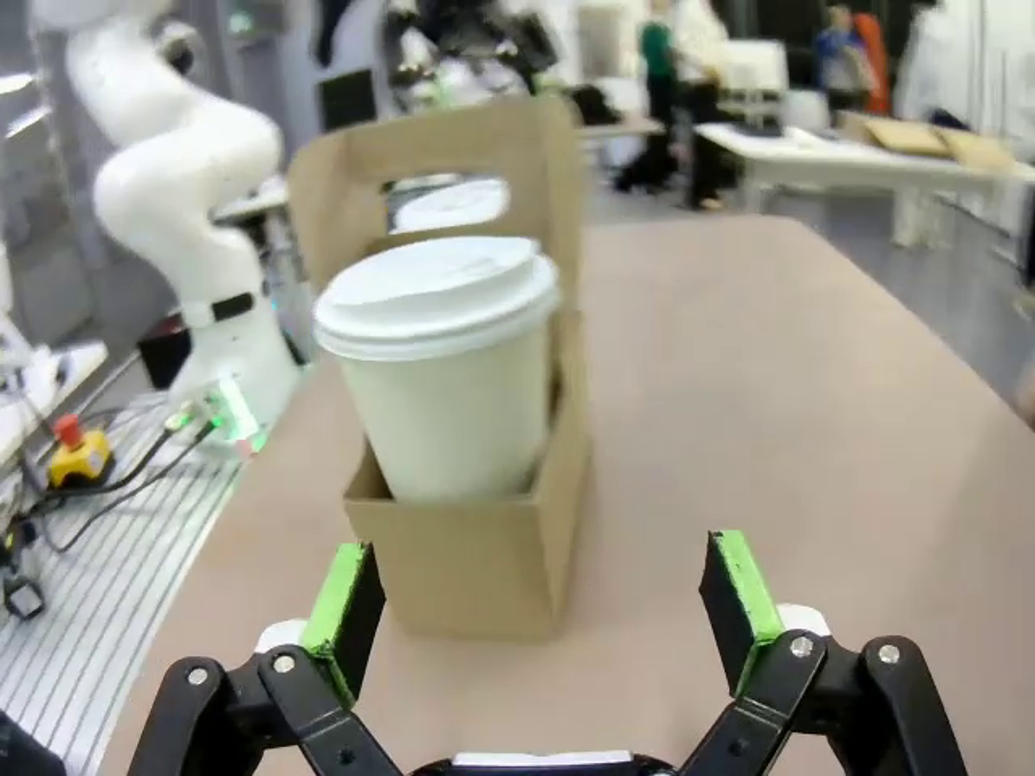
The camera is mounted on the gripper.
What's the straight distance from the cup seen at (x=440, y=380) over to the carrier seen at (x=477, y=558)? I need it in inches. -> 3.4 inches
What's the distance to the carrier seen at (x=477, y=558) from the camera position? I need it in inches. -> 9.3 inches
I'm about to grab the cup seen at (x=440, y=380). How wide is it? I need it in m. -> 0.074 metres
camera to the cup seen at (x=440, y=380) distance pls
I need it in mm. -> 188 millimetres
